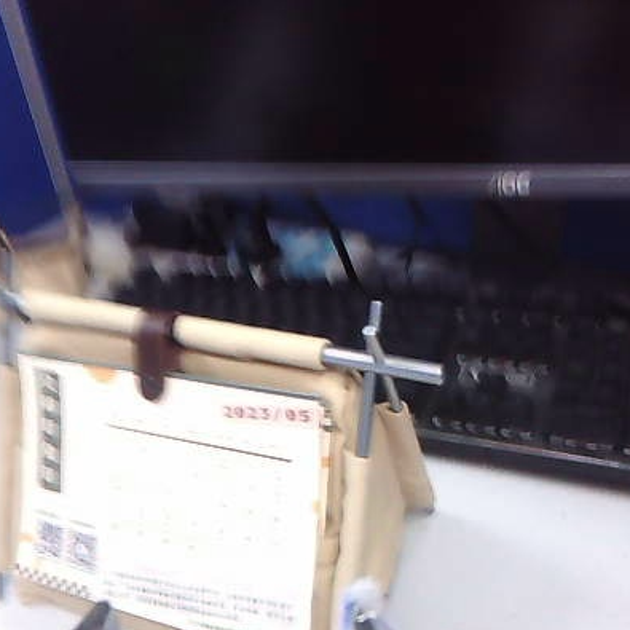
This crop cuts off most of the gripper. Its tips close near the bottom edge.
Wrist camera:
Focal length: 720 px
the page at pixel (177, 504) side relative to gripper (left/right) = left
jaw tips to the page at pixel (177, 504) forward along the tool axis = 17 cm
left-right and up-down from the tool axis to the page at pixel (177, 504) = 5 cm left and 15 cm down
